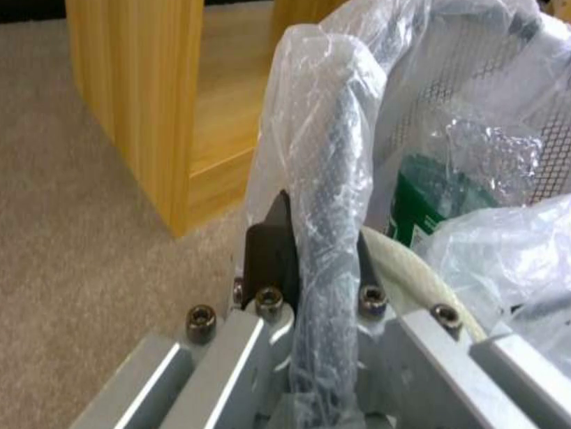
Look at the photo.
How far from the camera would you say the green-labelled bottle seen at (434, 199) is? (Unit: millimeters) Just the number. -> 188
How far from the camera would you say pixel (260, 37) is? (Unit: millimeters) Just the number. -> 861
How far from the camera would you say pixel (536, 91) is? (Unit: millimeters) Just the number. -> 167
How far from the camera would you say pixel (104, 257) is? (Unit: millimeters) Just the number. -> 477
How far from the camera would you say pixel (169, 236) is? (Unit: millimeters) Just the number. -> 533
